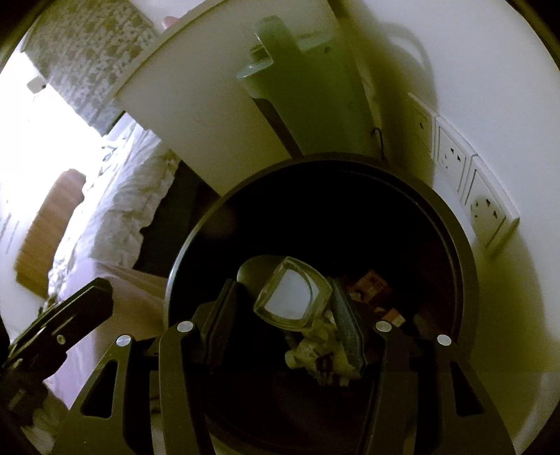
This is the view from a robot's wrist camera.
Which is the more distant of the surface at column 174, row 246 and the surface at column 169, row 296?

surface at column 174, row 246

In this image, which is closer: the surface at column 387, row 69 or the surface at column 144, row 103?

surface at column 387, row 69

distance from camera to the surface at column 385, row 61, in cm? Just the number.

27.1

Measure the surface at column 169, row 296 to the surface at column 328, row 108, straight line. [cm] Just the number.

34.9

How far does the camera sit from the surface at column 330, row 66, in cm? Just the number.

24.2

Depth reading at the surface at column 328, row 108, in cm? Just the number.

30.5

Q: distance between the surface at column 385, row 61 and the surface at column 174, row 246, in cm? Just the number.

89.3

